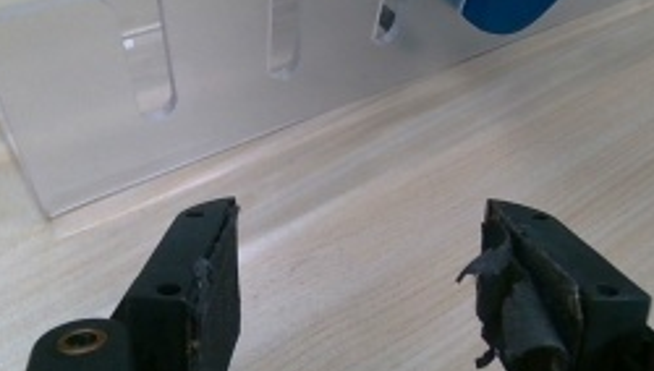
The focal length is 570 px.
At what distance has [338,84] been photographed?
0.626 ft

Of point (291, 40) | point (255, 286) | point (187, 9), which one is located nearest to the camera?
point (187, 9)

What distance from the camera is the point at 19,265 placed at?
14.7 centimetres

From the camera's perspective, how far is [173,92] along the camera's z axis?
0.15 m

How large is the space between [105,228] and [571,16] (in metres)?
0.22

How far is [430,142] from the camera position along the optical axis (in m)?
0.20

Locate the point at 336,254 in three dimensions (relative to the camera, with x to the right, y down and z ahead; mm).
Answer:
(3, 21, 166)

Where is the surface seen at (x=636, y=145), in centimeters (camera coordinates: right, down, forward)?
(11.9, -1.5, 22.1)

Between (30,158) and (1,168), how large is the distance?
3.8cm

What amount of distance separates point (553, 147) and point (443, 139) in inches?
1.68

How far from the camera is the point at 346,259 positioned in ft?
0.54

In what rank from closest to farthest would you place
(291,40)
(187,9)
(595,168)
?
(187,9), (291,40), (595,168)

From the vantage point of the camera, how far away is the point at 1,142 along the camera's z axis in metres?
0.17

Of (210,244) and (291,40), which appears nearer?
(210,244)

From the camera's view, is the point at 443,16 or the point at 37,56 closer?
the point at 37,56

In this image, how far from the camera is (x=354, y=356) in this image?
0.15 m

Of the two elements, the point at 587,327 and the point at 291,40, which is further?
the point at 291,40

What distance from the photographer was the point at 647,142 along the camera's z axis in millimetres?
223

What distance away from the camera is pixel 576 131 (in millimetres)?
220

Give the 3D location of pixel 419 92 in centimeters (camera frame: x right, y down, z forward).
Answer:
(3.5, -3.4, 21.6)

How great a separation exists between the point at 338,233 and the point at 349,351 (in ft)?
0.12
